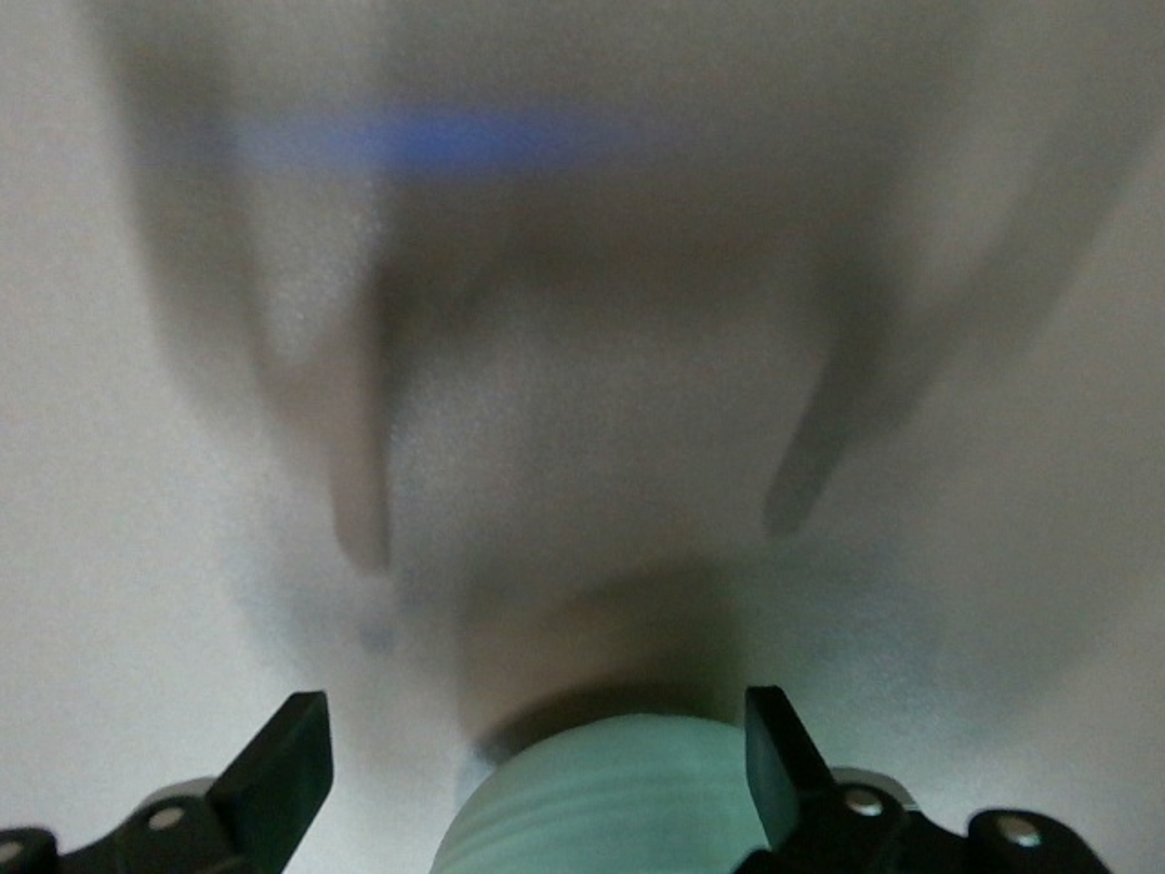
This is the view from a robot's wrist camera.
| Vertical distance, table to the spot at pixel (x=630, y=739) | 0.019 meters |
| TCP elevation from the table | 0.022 meters |
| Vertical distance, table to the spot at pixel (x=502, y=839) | 0.039 meters |
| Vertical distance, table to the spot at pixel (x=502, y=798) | 0.028 meters |
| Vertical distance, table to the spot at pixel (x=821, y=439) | 0.000 meters |
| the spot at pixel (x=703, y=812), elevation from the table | 0.042 meters |
